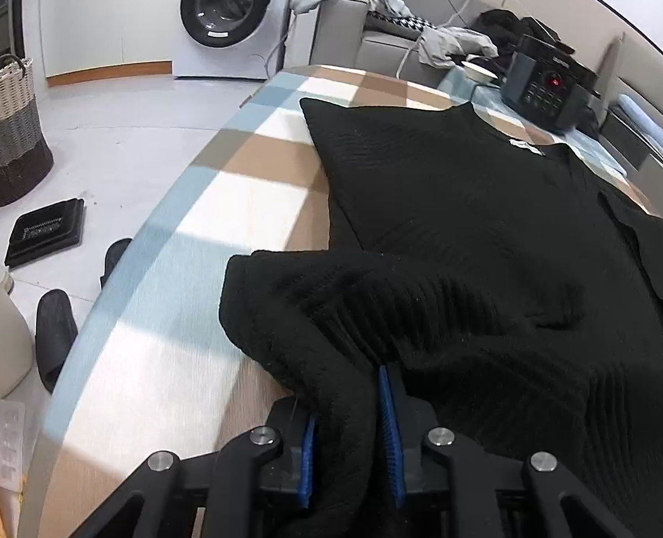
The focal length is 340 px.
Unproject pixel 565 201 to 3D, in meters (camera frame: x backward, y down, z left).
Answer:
(-0.264, -0.068, -0.222)

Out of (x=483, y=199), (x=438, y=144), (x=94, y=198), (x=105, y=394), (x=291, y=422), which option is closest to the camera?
(x=291, y=422)

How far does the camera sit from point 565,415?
111 millimetres

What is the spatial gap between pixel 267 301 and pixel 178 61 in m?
1.945

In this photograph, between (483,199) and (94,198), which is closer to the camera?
(483,199)

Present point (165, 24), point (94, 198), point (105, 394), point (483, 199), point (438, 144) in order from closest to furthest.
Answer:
point (105, 394) → point (483, 199) → point (438, 144) → point (94, 198) → point (165, 24)

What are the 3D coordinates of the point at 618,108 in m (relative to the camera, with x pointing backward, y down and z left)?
(-1.524, -1.176, -1.984)

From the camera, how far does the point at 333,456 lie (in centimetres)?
8.2

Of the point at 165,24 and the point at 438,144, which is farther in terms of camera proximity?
the point at 165,24

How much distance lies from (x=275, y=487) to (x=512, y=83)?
1061 mm

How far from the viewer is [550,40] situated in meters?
1.234

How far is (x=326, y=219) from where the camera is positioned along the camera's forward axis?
0.663 feet

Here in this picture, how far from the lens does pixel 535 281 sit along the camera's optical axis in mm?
174

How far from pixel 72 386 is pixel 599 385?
0.839 ft

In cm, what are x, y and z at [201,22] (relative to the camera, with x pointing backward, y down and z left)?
(-125.1, -121.8, 65.8)

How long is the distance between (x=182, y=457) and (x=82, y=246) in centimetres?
88.8

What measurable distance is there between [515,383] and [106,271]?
0.798 m

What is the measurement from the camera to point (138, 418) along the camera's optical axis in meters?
0.112

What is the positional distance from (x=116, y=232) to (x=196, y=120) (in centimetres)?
67.6

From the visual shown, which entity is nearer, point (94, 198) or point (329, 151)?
point (329, 151)

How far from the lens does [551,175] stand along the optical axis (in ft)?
0.976

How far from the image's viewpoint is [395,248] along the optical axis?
0.177m

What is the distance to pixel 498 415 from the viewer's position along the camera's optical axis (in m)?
0.116
